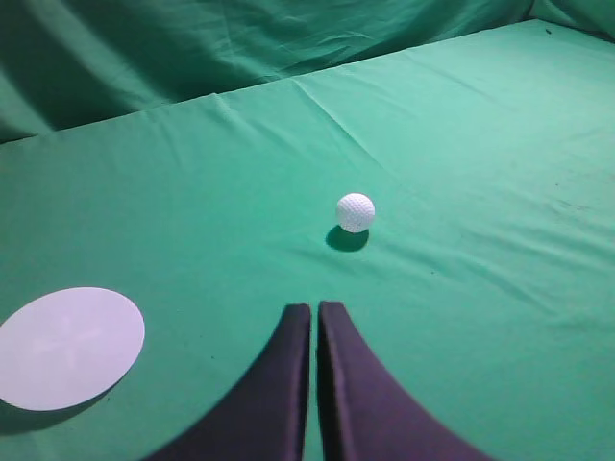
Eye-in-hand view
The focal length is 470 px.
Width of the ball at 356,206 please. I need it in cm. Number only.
3.7
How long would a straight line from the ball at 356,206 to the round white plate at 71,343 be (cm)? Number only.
27.5
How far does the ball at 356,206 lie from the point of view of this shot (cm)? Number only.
46.1
